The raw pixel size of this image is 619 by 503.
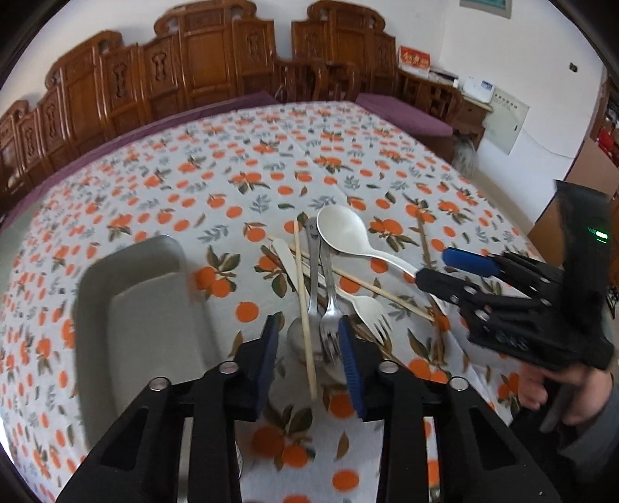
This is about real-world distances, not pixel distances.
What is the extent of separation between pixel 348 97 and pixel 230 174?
63.9 cm

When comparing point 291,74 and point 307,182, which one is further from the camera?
point 291,74

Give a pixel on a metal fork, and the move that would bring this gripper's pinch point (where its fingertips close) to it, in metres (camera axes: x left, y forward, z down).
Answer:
[331,309], offset (-0.019, 0.073, 0.006)

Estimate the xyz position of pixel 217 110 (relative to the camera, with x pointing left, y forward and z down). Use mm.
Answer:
(414, 853, -686)

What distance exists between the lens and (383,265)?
0.816 ft

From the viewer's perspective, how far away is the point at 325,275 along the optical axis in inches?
8.85

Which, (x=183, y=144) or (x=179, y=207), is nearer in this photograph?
(x=179, y=207)

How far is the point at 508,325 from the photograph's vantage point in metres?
0.099

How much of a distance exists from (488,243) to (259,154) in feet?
1.322

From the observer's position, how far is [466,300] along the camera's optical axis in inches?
5.28

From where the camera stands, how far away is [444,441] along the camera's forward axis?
5.0 cm

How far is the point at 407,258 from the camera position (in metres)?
0.257

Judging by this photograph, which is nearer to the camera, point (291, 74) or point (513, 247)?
point (513, 247)

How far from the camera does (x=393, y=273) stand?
24.3 centimetres

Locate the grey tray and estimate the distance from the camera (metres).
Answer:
(142, 309), 0.194 metres

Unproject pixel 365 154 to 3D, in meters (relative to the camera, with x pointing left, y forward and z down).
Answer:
(-0.105, 0.401, -0.203)

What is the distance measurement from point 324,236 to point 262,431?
19.0 cm

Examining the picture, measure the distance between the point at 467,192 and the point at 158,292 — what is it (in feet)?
1.658

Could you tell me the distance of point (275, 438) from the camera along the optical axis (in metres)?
0.145
